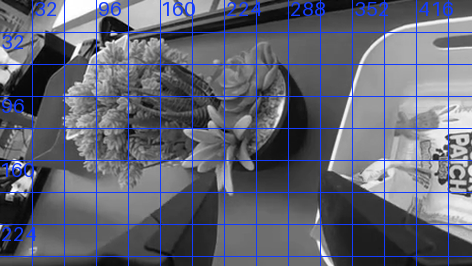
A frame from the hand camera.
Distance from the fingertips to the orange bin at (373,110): 15 centimeters.
